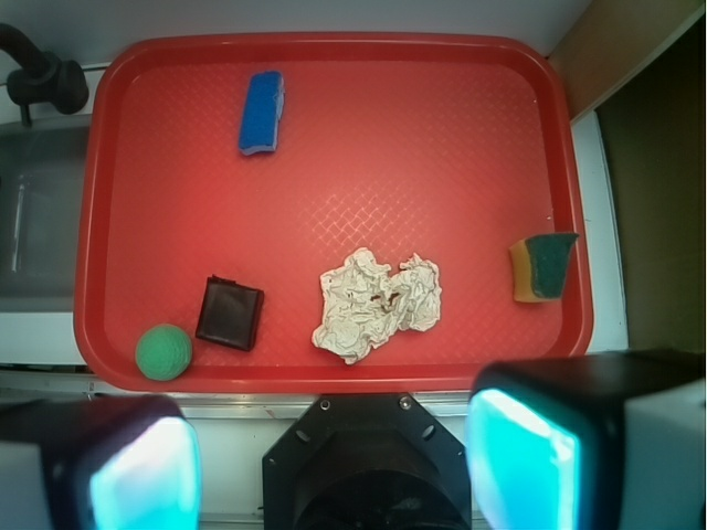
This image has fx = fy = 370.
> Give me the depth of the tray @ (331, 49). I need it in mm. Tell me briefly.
Approximately 317 mm.
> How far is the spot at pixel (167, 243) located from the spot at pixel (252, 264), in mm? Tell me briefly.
Around 74 mm.
